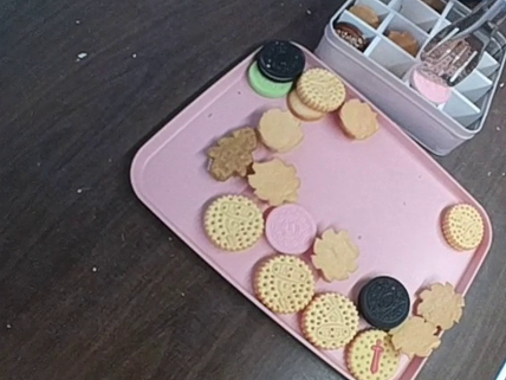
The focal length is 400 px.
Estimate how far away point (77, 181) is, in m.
0.302
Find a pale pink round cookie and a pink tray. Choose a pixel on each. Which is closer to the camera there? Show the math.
Pale pink round cookie: at (290, 225), depth ≈ 33.2 cm
Pink tray: at (376, 188), depth ≈ 37.1 cm
Compare the depths: 33.2 < 37.1
Closer: pale pink round cookie
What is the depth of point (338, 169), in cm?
36.5
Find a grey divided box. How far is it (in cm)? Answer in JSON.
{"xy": [408, 2], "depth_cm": 41.4}
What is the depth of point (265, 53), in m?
0.360
